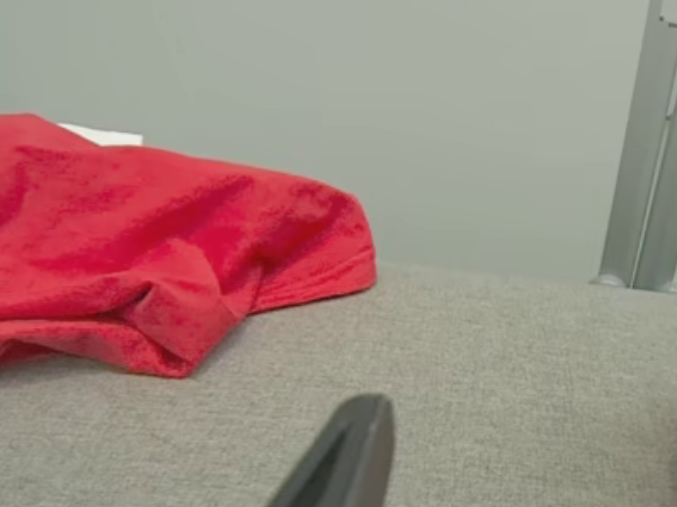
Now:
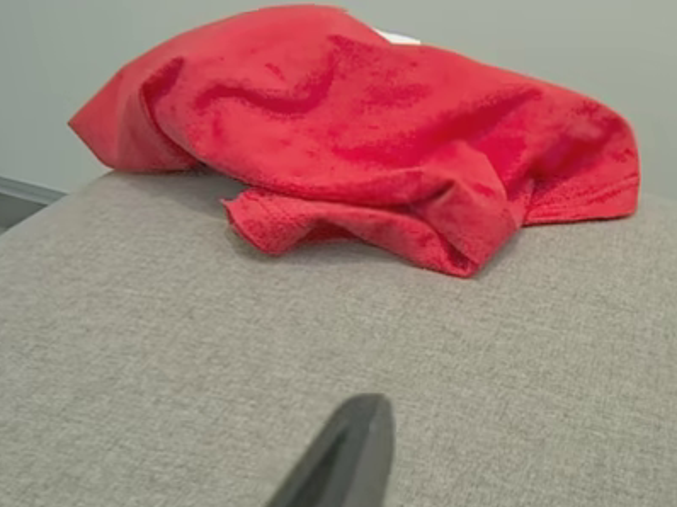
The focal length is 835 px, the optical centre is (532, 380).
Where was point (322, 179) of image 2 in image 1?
[15, 297]
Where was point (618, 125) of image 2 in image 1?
[344, 201]
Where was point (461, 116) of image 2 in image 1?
[169, 213]
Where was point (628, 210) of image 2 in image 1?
[365, 283]
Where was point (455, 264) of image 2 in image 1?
[168, 366]
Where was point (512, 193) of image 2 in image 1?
[231, 284]
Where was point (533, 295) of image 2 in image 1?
[254, 385]
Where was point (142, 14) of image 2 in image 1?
out of view
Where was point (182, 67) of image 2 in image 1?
out of view
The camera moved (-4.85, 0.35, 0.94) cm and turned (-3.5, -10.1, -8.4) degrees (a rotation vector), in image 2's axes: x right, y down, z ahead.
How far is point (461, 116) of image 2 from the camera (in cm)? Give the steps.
Same point in image 1: (169, 213)
Lens distortion: small
Without the rotation = (169, 213) rotated by (3.5, 10.1, 8.4) degrees = (359, 131)
Parallax in x = 359 − 461 = -102 px
Pixels from centre = 359 − 532 = -173 px
Depth = (focal length × move right − pixels from centre × move ahead) ÷ parallax = (835 × (-4.85) − (-173) × 0.94) ÷ (-102) = (-4049.75 − (-162.62)) ÷ (-102) = -3887.13 ÷ (-102) = 38.1 cm
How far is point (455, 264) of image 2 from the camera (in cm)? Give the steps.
Same point in image 1: (168, 366)
Lens distortion: small
Without the rotation = (168, 366) rotated by (3.5, 10.1, 8.4) degrees = (340, 277)
Parallax in x = 340 − 455 = -115 px
Pixels from centre = 340 − 532 = -192 px
Depth = (focal length × move right − pixels from centre × move ahead) ÷ parallax = (835 × (-4.85) − (-192) × 0.94) ÷ (-115) = (-4049.75 − (-180.48)) ÷ (-115) = -3869.27 ÷ (-115) = 33.6 cm
